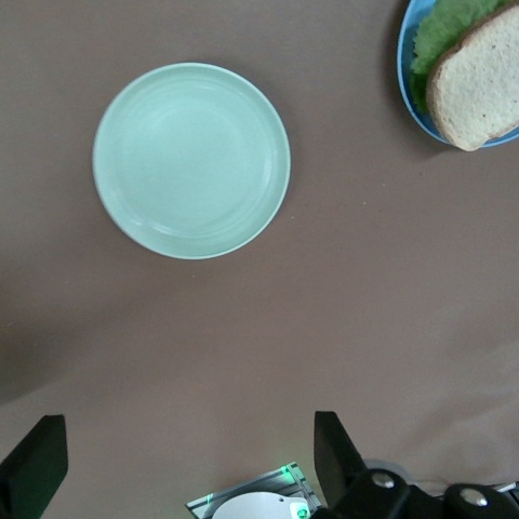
<question>Cutting the print down the middle and keeping only the left piece, would you still have most of the lettuce?</question>
<answer>no</answer>
<question>Would shoving the lettuce rightward bring it closer to the middle of the picture?</question>
<answer>no</answer>
